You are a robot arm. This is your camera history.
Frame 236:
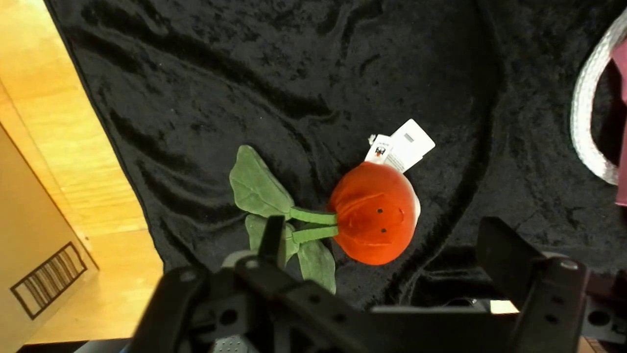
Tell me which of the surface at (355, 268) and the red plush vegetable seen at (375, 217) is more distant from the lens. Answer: surface at (355, 268)
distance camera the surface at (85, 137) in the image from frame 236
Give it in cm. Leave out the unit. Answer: 34.9
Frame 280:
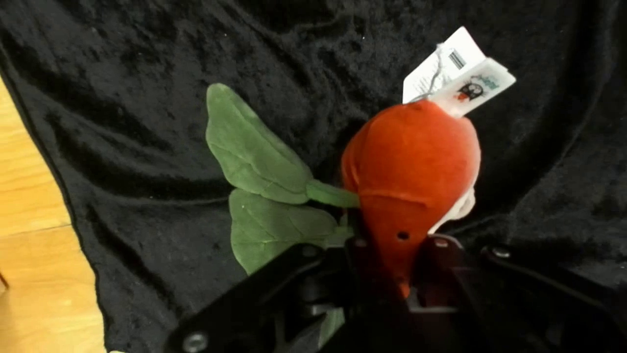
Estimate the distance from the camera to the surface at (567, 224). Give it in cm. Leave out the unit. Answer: 21.7
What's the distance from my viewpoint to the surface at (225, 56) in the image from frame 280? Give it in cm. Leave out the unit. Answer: 21.0
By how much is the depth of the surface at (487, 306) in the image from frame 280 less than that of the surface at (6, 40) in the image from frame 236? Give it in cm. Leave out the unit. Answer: 23.3
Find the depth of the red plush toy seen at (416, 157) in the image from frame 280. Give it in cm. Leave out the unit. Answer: 14.8
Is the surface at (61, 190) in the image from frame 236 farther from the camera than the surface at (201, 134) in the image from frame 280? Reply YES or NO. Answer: YES
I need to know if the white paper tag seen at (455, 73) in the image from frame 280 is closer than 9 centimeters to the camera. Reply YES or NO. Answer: NO
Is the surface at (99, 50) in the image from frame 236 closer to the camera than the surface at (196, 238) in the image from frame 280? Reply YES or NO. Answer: NO
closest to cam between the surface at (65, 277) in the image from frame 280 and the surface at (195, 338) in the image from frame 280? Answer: surface at (195, 338) in the image from frame 280
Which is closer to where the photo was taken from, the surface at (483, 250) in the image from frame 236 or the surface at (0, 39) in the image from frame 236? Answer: surface at (483, 250) in the image from frame 236
